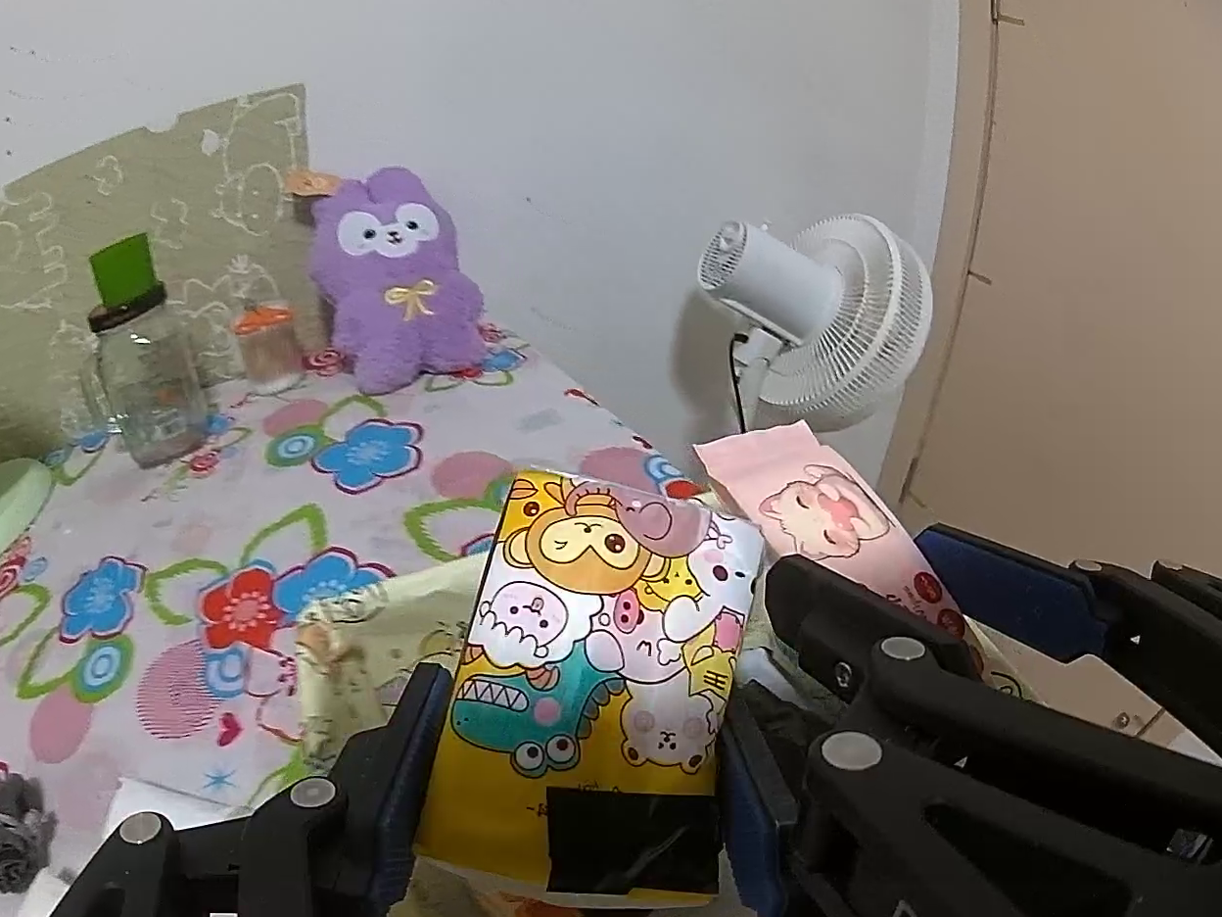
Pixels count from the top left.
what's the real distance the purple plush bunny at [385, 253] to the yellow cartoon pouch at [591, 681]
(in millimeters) 465 mm.
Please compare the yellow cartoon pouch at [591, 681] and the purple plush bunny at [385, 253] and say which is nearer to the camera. The yellow cartoon pouch.
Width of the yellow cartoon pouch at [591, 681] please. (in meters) 0.04 m.
